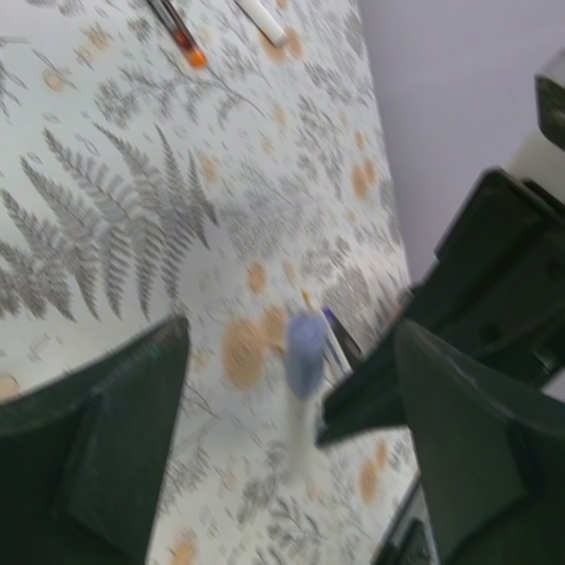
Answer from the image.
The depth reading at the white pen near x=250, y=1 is 37 cm.
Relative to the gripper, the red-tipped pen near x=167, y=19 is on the left.
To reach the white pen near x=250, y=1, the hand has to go left.
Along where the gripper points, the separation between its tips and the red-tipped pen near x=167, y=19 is 22 cm.
